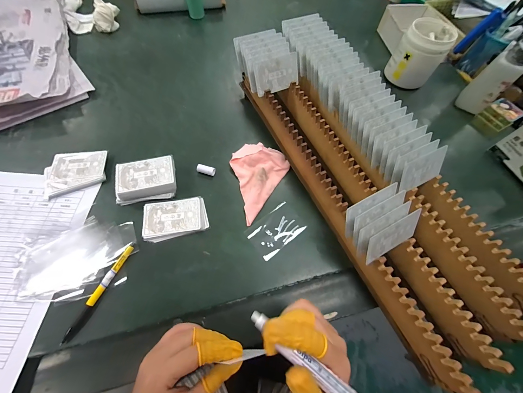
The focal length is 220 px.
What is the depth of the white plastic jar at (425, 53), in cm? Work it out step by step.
Edges: (441, 20), (396, 86)
Actual span ≈ 17.8 cm
Span in the image = √((441 − 396)² + (86 − 20)²) = 80 px
Depth = focal length × actual span / span in the image = 220 × 17.8 / 80 = 49.0 cm
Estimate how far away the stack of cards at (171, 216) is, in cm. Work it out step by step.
Edges: (142, 225), (207, 216)
Actual span ≈ 10.4 cm
Span in the image = √((207 − 142)² + (225 − 216)²) = 66 px
Depth = focal length × actual span / span in the image = 220 × 10.4 / 66 = 34.7 cm
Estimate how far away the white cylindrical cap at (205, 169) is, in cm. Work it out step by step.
Edges: (196, 167), (215, 172)
Actual span ≈ 3.5 cm
Span in the image = √((215 − 196)² + (172 − 167)²) = 20 px
Depth = focal length × actual span / span in the image = 220 × 3.5 / 20 = 38.5 cm
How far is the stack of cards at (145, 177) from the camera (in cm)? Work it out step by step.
Edges: (115, 185), (175, 176)
Actual span ≈ 10.1 cm
Span in the image = √((175 − 115)² + (185 − 176)²) = 61 px
Depth = focal length × actual span / span in the image = 220 × 10.1 / 61 = 36.4 cm
